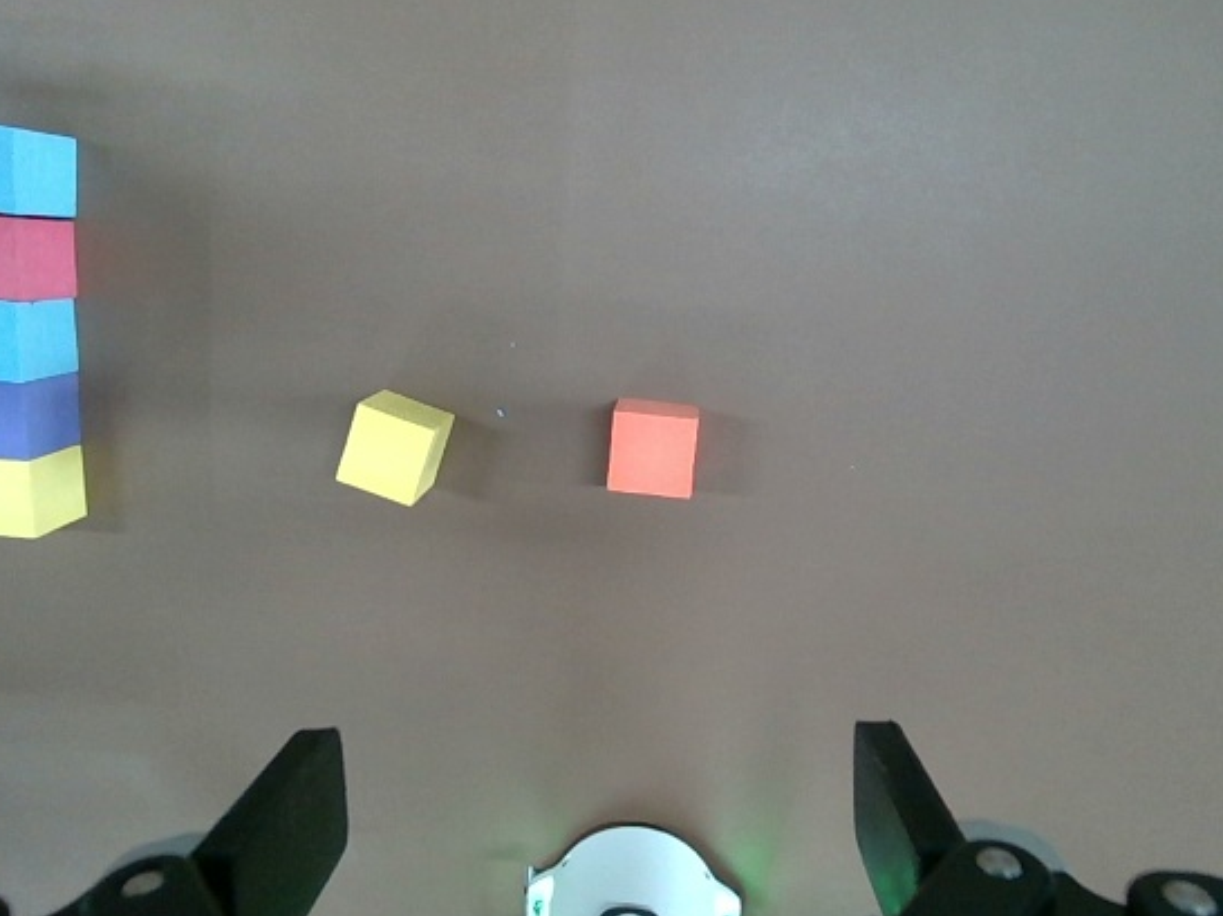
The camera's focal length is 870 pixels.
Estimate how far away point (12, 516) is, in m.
0.652
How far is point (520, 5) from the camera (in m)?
0.623
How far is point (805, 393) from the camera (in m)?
0.674
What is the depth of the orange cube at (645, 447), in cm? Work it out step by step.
Real span ≈ 6.0 cm
Edges: (612, 444), (695, 452)
Span in pixels = √((695 − 612)² + (452 − 444)²) = 83 px
Distance = focal length × real span / span in pixels = 870 × 6.0 / 83 = 62.9 cm
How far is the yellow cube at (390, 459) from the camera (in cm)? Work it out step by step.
Real span ≈ 7.7 cm
Edges: (379, 494), (411, 398)
Span in pixels = √((411 − 379)² + (494 − 398)²) = 101 px
Distance = focal length × real span / span in pixels = 870 × 7.7 / 101 = 66.3 cm
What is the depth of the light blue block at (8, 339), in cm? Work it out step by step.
Real span ≈ 5.7 cm
Edges: (8, 303), (8, 381)
Span in pixels = 381 − 303 = 78 px
Distance = focal length × real span / span in pixels = 870 × 5.7 / 78 = 63.6 cm
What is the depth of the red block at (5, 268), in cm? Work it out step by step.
Real span ≈ 5.7 cm
Edges: (5, 218), (5, 298)
Span in pixels = 298 − 218 = 80 px
Distance = focal length × real span / span in pixels = 870 × 5.7 / 80 = 62.0 cm
